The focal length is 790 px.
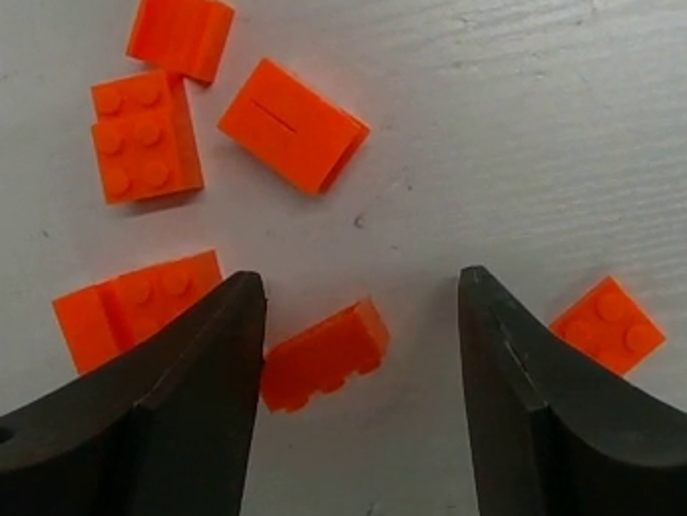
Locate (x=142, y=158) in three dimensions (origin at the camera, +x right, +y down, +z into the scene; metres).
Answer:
(-0.039, -0.019, 0.153)

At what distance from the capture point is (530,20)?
14.9 centimetres

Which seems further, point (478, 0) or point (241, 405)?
point (478, 0)

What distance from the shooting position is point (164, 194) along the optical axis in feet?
0.50

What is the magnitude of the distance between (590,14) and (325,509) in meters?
0.11

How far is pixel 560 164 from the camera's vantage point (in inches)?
5.95

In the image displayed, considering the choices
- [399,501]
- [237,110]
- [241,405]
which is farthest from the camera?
[399,501]

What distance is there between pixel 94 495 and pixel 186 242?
0.10m

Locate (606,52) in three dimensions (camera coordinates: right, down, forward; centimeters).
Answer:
(5.1, -4.0, 14.7)

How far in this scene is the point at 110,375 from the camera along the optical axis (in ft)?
0.32

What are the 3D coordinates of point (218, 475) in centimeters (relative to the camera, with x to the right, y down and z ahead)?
(-1.6, 2.8, 10.7)

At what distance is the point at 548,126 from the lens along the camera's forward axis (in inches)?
5.93

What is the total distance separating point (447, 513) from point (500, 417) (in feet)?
0.29

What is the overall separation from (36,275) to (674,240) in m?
0.13

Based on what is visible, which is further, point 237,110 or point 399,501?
point 399,501

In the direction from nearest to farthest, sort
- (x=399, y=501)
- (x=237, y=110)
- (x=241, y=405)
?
(x=241, y=405) → (x=237, y=110) → (x=399, y=501)

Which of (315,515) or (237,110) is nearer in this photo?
(237,110)

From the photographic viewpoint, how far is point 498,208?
0.15 metres

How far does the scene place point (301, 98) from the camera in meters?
0.14

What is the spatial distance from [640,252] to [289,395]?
0.07 m

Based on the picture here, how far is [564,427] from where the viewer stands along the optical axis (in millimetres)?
76

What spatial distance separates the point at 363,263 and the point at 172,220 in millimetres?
41

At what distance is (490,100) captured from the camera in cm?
15.2
